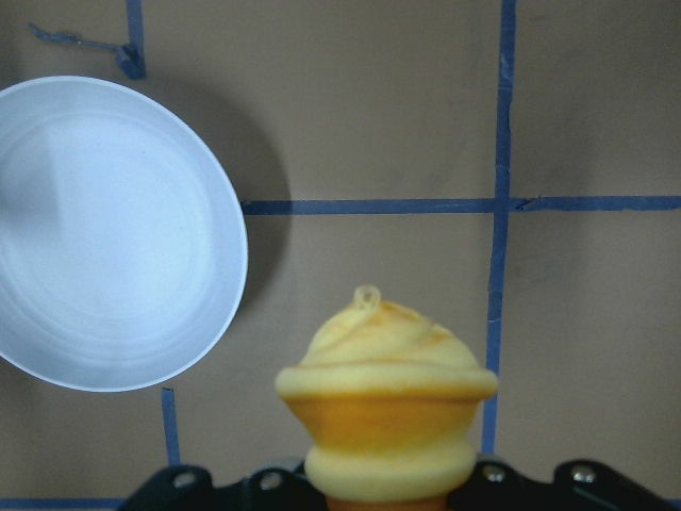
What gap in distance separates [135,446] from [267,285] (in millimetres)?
172

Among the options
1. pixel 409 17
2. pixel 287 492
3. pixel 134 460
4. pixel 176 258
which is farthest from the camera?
pixel 134 460

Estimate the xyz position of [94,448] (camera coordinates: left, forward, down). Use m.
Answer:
(0.197, 0.392, 0.153)

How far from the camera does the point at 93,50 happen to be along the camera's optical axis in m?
0.328

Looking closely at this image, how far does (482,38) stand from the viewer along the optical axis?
32.1 centimetres

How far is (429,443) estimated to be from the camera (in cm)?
10.8

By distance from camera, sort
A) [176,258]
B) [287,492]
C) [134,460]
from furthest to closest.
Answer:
[134,460] → [176,258] → [287,492]

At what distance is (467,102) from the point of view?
330 millimetres

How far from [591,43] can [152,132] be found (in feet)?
0.967

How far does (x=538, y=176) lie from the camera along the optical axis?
33.9cm

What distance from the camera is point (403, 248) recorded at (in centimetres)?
35.1

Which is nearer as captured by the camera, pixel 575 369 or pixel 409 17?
pixel 409 17

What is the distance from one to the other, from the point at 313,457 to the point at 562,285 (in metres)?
0.295

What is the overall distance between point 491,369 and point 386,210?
14.4cm

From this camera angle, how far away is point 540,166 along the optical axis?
1.107 feet

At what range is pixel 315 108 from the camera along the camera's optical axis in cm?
33.2

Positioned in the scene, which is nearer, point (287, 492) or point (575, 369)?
point (287, 492)

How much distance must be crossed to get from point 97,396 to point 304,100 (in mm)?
274

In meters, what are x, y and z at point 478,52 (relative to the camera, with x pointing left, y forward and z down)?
(-0.088, 0.323, -0.132)

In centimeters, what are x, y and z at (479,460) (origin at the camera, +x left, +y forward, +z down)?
(-3.2, 11.5, 4.7)

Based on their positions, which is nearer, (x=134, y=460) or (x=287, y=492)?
(x=287, y=492)

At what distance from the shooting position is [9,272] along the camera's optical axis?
1.129ft

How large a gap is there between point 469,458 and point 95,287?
32.9 centimetres
